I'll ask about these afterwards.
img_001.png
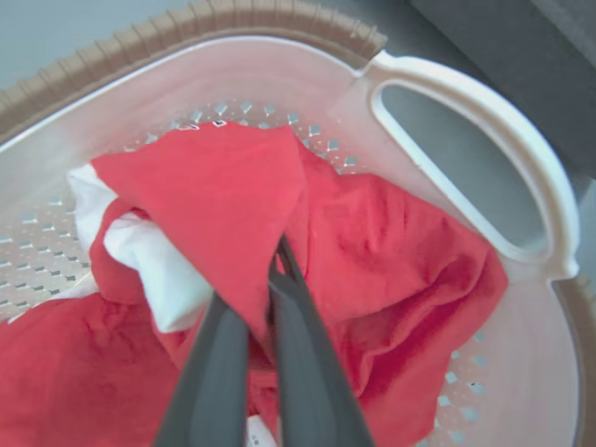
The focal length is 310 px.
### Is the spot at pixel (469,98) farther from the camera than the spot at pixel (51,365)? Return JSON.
{"answer": false}

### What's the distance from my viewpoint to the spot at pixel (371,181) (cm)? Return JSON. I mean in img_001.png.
{"answer_cm": 14.4}

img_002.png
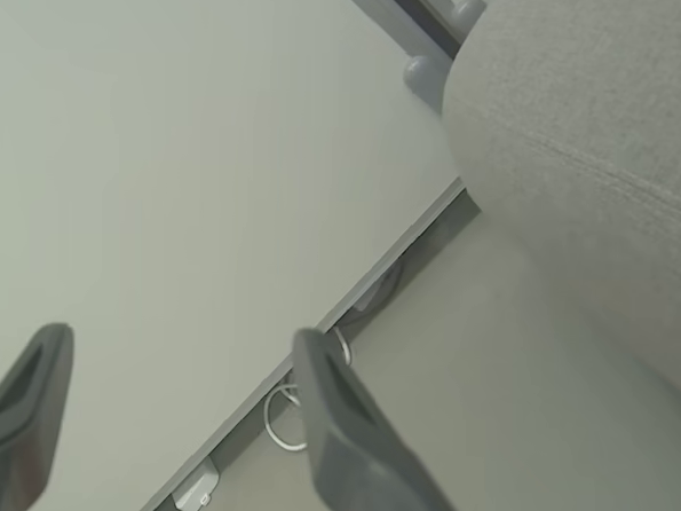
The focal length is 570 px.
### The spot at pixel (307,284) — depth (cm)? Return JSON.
{"answer_cm": 82.6}

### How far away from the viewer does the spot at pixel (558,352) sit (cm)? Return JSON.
{"answer_cm": 66.9}

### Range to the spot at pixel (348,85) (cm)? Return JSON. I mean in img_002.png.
{"answer_cm": 73.1}

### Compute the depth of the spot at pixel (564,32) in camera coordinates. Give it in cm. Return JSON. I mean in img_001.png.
{"answer_cm": 20.8}

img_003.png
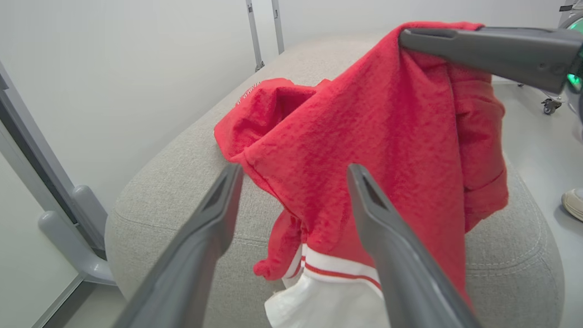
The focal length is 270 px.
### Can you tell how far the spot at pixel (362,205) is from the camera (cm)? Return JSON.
{"answer_cm": 8.0}

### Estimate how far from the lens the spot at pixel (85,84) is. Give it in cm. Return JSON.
{"answer_cm": 59.1}

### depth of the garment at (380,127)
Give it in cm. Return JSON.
{"answer_cm": 15.9}

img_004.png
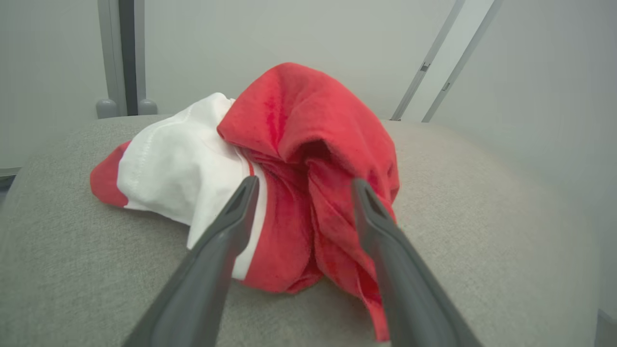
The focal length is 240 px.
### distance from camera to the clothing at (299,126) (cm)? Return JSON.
{"answer_cm": 12.7}

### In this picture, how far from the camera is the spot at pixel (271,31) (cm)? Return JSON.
{"answer_cm": 61.6}

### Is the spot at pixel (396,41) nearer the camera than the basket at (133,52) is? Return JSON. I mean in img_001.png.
{"answer": false}

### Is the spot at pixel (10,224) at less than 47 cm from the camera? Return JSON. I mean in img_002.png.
{"answer": false}

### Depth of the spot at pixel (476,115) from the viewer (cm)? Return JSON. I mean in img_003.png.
{"answer_cm": 14.5}

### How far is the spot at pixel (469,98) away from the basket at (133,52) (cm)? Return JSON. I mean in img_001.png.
{"answer_cm": 11.8}

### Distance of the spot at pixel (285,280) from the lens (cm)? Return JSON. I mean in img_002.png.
{"answer_cm": 81.4}

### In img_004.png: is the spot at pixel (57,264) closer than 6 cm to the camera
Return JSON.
{"answer": false}

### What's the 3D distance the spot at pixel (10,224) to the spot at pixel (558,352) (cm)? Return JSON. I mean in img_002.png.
{"answer_cm": 66.1}

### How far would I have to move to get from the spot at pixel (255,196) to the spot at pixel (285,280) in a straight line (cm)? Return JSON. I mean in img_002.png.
{"answer_cm": 13.6}

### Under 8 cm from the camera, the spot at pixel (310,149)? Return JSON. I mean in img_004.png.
{"answer": false}

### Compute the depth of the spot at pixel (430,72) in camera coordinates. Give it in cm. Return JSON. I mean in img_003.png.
{"answer_cm": 14.7}

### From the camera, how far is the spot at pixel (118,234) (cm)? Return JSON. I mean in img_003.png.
{"answer_cm": 35.4}

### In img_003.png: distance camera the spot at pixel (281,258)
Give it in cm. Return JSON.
{"answer_cm": 20.0}

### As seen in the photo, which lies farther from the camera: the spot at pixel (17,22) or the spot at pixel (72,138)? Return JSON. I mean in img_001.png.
{"answer": "spot at pixel (17,22)"}

